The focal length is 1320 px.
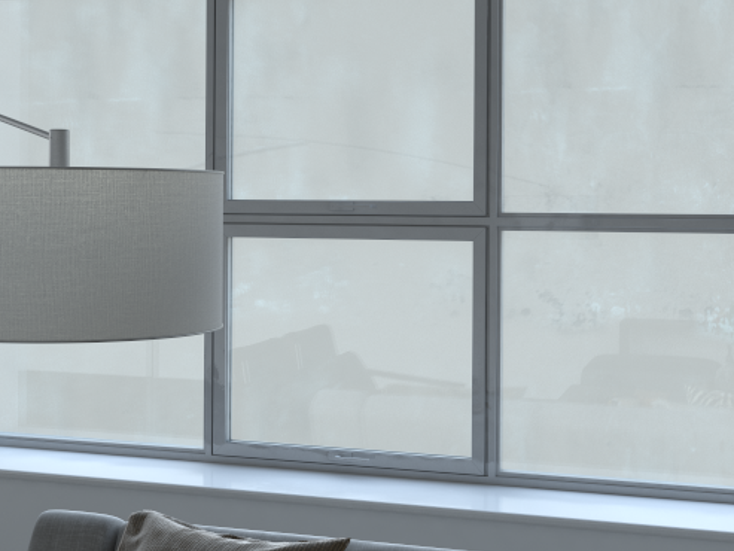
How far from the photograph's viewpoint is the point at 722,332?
20.2 metres

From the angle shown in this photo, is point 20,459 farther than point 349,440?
No

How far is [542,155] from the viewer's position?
1997cm

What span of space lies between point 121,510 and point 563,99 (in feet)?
55.1

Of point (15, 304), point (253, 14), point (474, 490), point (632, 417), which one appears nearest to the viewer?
point (15, 304)

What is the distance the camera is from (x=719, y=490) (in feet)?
12.6

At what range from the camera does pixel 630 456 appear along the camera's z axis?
790 inches

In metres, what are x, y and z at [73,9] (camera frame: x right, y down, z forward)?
(-3.58, -3.25, 15.79)

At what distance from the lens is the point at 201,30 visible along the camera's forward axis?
17112 millimetres

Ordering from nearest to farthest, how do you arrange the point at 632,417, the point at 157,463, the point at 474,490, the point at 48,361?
1. the point at 474,490
2. the point at 157,463
3. the point at 48,361
4. the point at 632,417

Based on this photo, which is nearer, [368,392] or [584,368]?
[368,392]

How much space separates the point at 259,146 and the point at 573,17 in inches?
221

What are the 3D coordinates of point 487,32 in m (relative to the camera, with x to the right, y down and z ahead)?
(0.36, -0.73, 3.94)

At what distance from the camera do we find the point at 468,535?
145 inches

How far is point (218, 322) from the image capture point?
1.68 metres

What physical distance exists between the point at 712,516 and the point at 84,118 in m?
12.9

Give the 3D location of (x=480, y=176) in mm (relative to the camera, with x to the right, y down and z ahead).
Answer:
(335, -296, 3957)

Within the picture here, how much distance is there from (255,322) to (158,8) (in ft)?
14.3

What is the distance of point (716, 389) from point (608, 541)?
1788 centimetres

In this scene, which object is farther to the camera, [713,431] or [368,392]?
[713,431]

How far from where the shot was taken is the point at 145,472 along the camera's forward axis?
160 inches

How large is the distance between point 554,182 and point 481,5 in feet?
52.7

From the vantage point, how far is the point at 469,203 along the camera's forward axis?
13.0 feet
